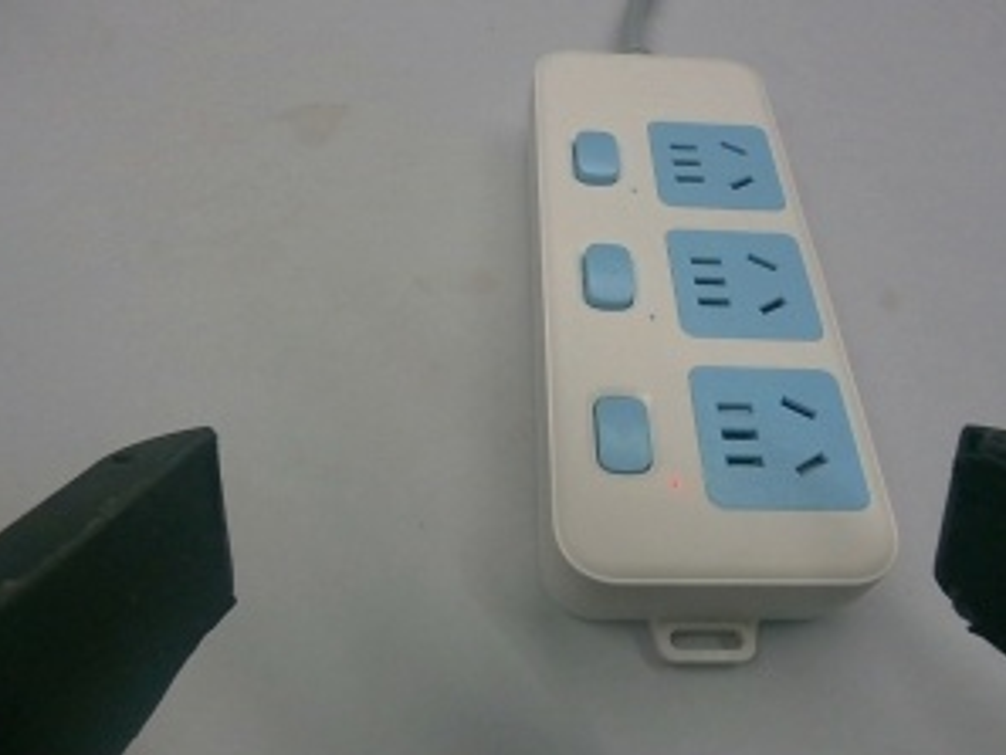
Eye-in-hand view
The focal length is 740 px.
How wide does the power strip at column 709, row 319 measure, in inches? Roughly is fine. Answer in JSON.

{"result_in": 3}

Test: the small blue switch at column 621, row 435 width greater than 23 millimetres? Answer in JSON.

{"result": false}

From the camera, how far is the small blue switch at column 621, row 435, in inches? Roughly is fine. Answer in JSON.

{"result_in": 6}

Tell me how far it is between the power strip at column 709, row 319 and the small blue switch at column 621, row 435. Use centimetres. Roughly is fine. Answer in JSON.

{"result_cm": 4}

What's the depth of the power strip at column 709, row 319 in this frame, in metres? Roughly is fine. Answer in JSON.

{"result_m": 0.17}

